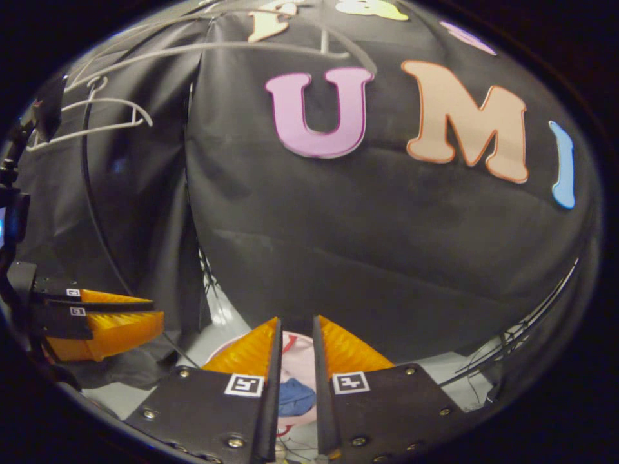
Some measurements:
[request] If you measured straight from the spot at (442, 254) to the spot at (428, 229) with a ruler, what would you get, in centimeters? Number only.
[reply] 9.6
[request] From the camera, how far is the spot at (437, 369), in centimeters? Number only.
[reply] 69.6
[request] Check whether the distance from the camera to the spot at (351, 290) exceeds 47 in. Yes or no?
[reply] no
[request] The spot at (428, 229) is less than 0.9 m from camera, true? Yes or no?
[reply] yes
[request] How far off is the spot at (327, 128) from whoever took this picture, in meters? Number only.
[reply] 0.458
